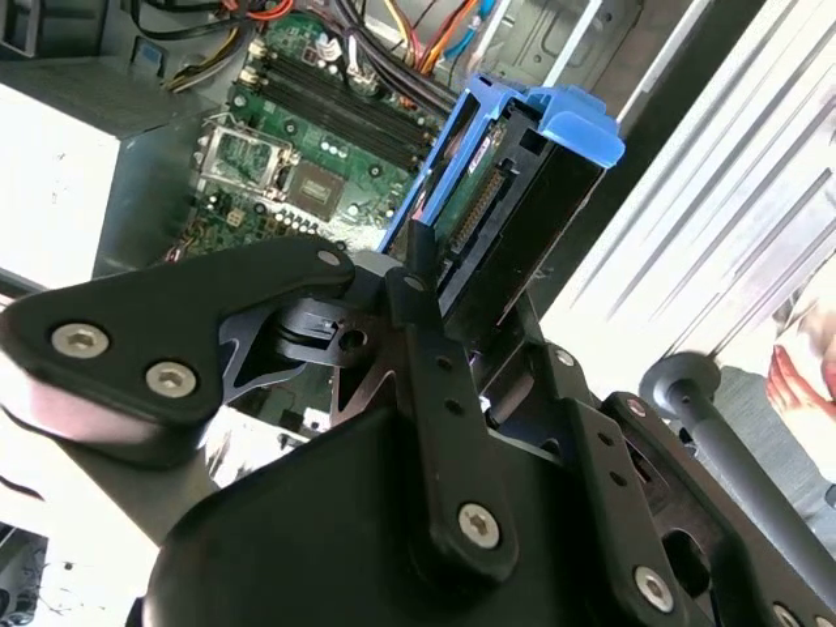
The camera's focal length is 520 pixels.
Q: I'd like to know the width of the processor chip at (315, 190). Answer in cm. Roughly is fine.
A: 4 centimeters
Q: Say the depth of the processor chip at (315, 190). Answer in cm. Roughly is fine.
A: 44 centimeters
